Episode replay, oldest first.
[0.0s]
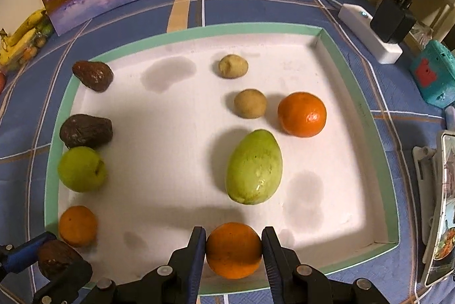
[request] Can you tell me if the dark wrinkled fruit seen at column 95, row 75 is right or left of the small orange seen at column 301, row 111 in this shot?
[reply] Left
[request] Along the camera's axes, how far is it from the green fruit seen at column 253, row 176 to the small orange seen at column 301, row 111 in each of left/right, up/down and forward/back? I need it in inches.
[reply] Right by 1.5 in, then up by 1.8 in, then forward by 0.5 in
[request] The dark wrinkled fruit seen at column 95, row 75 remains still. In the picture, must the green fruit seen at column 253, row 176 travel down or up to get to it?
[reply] Up
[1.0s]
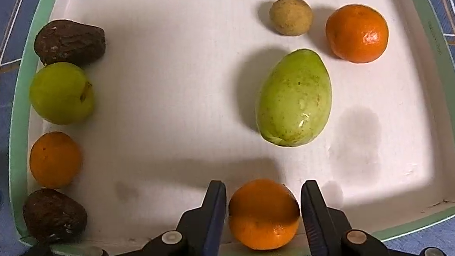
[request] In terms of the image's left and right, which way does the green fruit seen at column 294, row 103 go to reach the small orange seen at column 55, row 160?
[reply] Left
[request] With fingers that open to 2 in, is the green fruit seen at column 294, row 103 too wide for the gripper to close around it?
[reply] No
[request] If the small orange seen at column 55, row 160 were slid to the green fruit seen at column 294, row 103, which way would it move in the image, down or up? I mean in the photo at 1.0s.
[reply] Up
